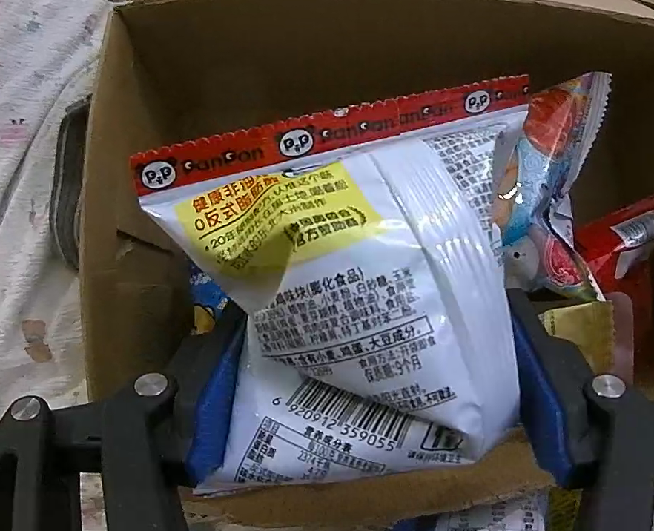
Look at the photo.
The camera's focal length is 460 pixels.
Can you tell how far the white snack bag @ (345, 268) is from the camera, in mm? Write numbers in words. seventy-seven millimetres
distance from camera to the spot at (445, 36), in mm? Write numbers in words. one hundred seventy millimetres
If I'm looking through this camera, how far away is the spot at (146, 90), in mm? Write numbers in words. one hundred seventy-nine millimetres
distance camera the spot at (382, 411)
Give it in mm. Write numbers in words. eighty-four millimetres
In this image, which is closer: the spot at (58, 417) or the spot at (241, 344)? the spot at (58, 417)
